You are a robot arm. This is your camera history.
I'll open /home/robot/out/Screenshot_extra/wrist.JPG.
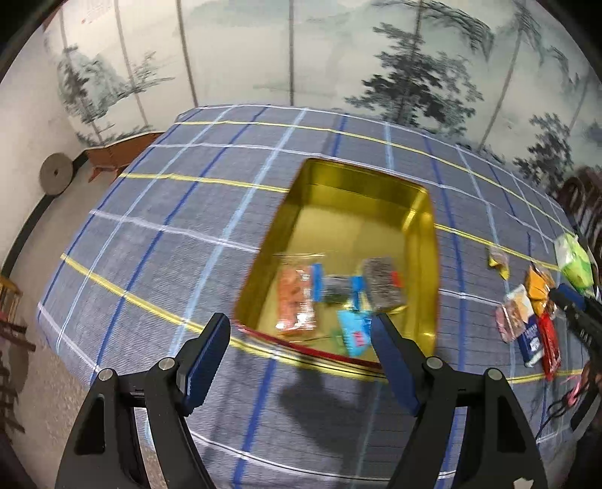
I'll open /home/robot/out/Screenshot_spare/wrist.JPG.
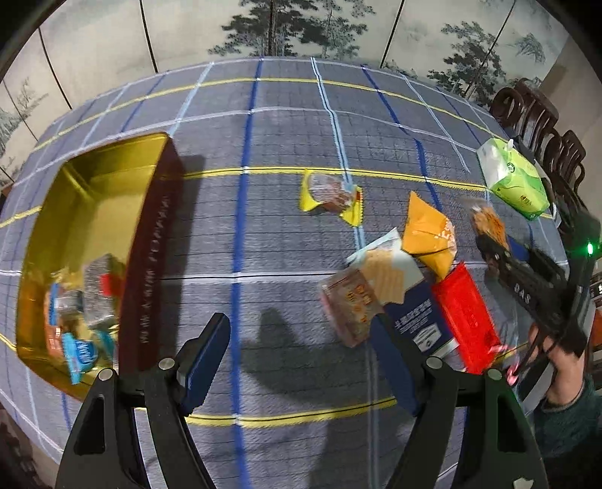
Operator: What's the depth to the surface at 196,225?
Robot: 19 cm.
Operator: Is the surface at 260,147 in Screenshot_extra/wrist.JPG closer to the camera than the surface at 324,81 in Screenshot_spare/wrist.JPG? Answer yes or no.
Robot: No.
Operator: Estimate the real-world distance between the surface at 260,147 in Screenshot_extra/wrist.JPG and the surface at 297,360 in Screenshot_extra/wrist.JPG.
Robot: 37 cm.
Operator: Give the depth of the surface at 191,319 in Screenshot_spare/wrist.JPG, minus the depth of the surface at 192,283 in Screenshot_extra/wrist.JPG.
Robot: -9 cm.
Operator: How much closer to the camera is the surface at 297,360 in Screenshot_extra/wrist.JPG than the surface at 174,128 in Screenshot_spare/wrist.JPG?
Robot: 3 cm.
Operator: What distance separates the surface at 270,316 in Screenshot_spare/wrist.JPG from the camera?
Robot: 17 cm.
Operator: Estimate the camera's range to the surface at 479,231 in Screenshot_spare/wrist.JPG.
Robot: 21 cm.
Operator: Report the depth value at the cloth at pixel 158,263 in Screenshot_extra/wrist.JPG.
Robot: 26 cm.
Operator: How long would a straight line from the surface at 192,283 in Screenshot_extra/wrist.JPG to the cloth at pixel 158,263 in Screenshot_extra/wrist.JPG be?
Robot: 6 cm.
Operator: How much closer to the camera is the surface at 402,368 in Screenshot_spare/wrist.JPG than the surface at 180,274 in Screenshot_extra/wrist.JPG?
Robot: 18 cm.
